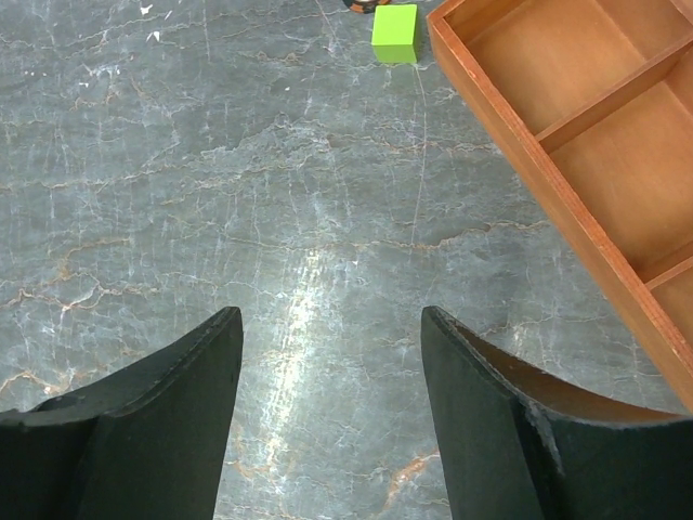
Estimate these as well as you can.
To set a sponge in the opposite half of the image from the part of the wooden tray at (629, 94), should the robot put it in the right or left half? Left
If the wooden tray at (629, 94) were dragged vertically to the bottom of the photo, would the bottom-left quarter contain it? No
